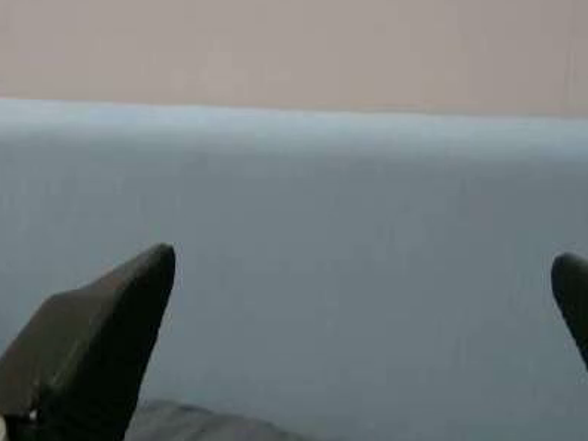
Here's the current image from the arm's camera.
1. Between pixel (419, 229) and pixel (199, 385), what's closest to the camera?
I'd say pixel (419, 229).
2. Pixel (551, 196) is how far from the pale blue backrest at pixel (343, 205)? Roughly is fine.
Somewhere around 265 mm.
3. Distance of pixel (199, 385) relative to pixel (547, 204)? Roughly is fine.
Looks like 538 mm.
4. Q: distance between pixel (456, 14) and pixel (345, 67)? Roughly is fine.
The distance is about 171 mm.
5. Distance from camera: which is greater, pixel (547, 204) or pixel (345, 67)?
My answer is pixel (345, 67).
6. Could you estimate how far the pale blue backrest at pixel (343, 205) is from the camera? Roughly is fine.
It's about 662 mm away.
